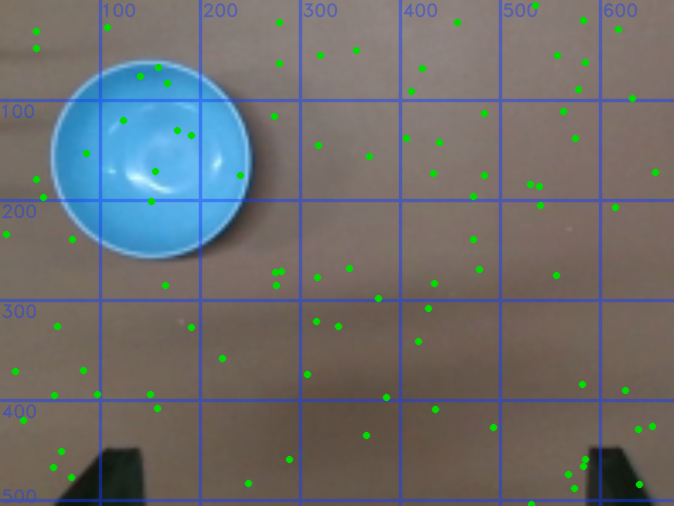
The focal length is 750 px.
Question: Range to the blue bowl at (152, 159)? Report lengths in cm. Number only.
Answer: 55.9

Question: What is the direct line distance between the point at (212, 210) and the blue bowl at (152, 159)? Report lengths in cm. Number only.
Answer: 5.8

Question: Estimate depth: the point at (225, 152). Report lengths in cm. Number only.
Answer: 54.8

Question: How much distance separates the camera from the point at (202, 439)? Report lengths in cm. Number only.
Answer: 59.8

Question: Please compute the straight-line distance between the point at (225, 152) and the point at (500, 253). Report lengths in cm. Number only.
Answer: 21.7

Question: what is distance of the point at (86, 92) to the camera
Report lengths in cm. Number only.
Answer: 51.7

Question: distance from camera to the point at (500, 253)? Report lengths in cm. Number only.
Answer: 56.3

